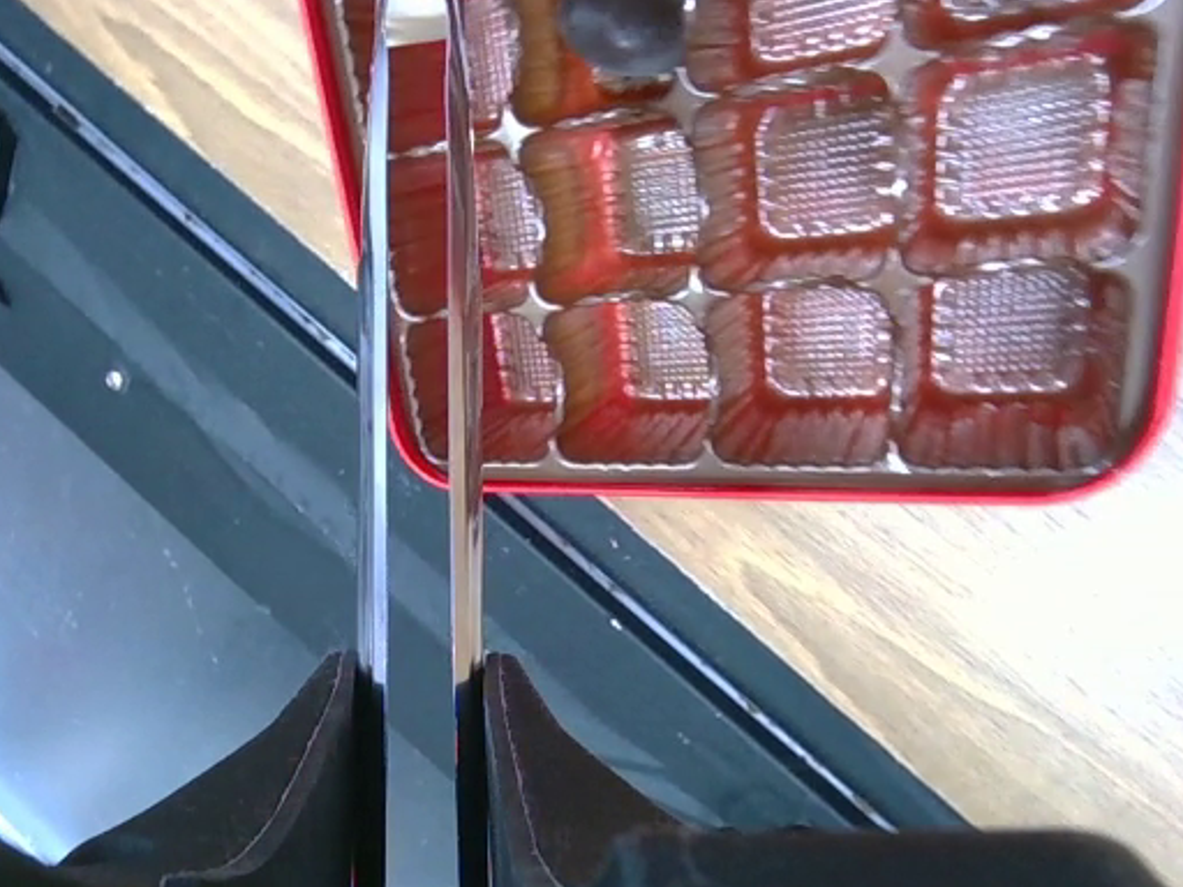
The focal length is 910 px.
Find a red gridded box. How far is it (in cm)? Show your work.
Location: (795, 165)
Edges: (701, 187), (894, 174)
Size in the image = √((894 − 701)² + (187 − 174)²) = 193 px
True size ≈ 4.7 cm
Distance from the camera = focal length × true size ÷ size in the image = 910 × 4.7 ÷ 193 = 22.2 cm
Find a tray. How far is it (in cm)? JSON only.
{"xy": [867, 252], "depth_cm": 22.9}
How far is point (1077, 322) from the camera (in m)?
0.215
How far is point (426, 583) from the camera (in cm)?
36.2
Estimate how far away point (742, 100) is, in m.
0.226
